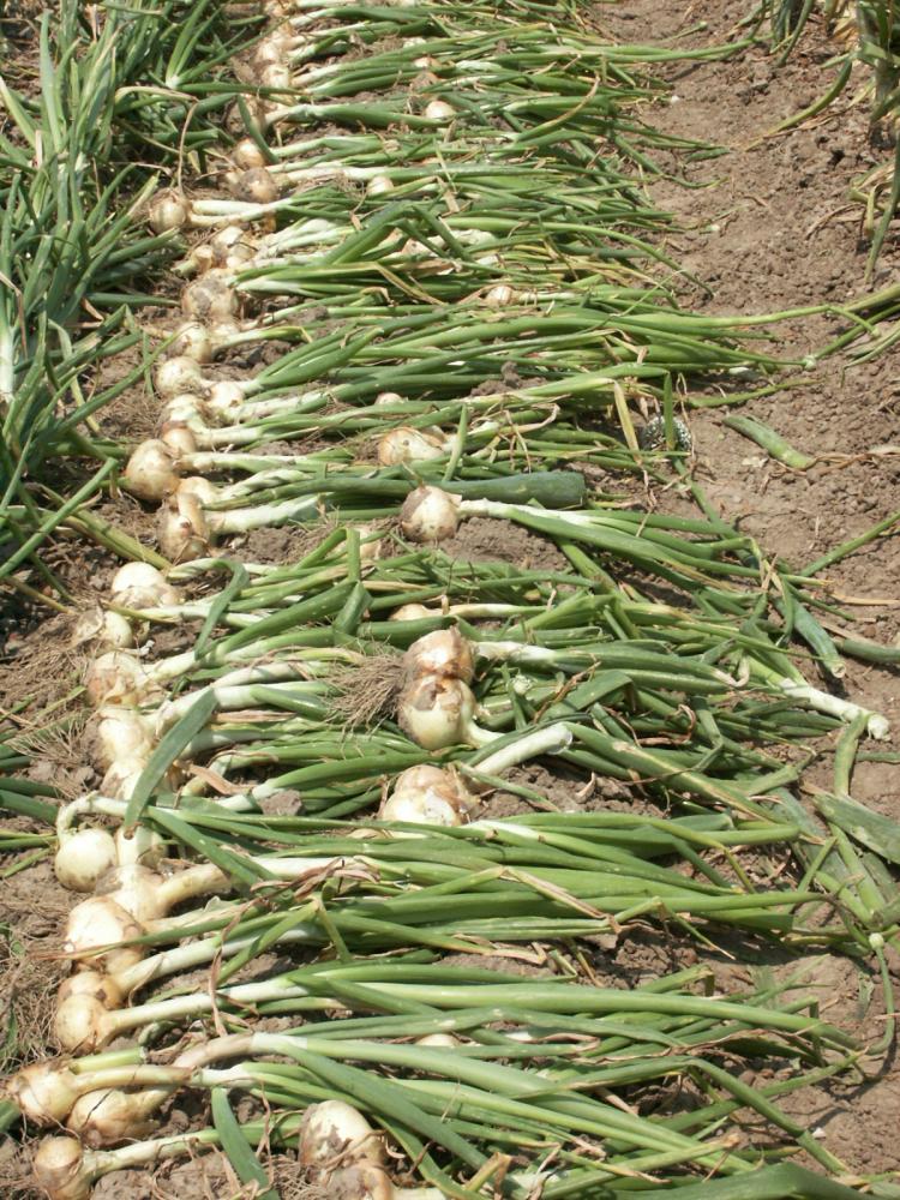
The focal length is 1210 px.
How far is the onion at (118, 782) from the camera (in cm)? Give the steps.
Edges: (135, 759), (116, 799)
Actual size ~ 7.5 cm
Apparent size = sqrt((135 - 116)**2 + (799 - 759)**2) = 44 px
Distance = focal length * actual size / apparent size = 1210 * 7.5 / 44 = 206.2 cm
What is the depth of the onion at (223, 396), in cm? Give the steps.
Edges: (207, 398), (244, 398)
Actual size ~ 8.8 cm
Apparent size = 244 - 207 = 37 px
Distance = focal length * actual size / apparent size = 1210 * 8.8 / 37 = 287.8 cm
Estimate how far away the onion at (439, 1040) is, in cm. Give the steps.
Edges: (417, 1041), (458, 1042)
Actual size ~ 5.5 cm
Apparent size = sqrt((458 - 417)**2 + (1042 - 1041)**2) = 41 px
Distance = focal length * actual size / apparent size = 1210 * 5.5 / 41 = 162.3 cm
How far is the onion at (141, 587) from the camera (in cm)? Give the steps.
Edges: (110, 596), (179, 592)
Actual size ~ 13.9 cm
Apparent size = sqrt((179 - 110)**2 + (596 - 592)**2) = 69 px
Distance = focal length * actual size / apparent size = 1210 * 13.9 / 69 = 243.8 cm
